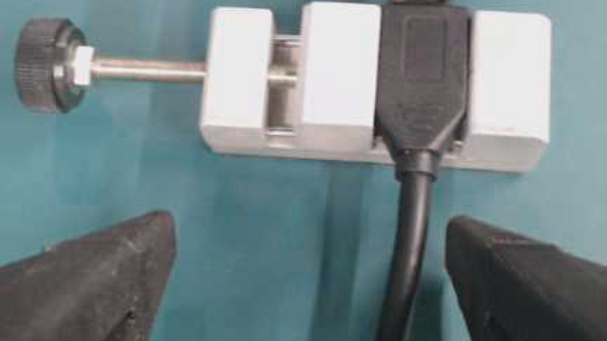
The black knob — real length? Reply in plain English. Tip to tip, the black knob measures about 1.9 cm.
How far should the jaws open to grab the black knob? Reply in plain English. To grasp the black knob, the gripper must open about 1.0 cm.
What depth does the camera see the black knob at? Reply in plain English. The black knob lies at roughly 17.3 cm from the camera.
